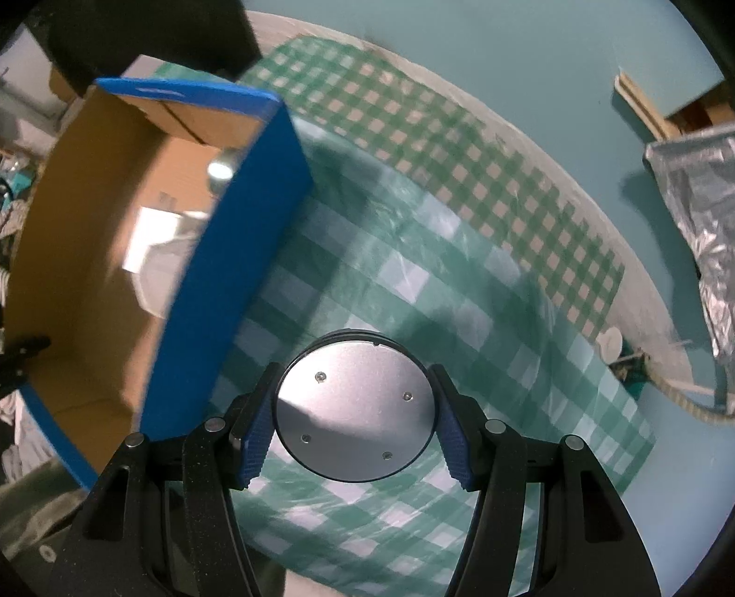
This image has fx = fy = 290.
Operator: Tell me how far into the scene point (129, 403) sits, measured from the camera. Give it in mm.
Robot: It's 211 mm away.
Operator: How far away does the box at (236, 257) sit from the point where this was shot (mm)? Don't guess: give "unknown" if it isn't shown.
Robot: Its depth is about 158 mm.
Operator: Any green-and-white checked plastic cloth in view?
Robot: yes
Operator: At which pixel can you see the round silver metal disc, and how far away, in mm? Don't guess: give "unknown" if it isn't shown.
Robot: (355, 408), 97 mm
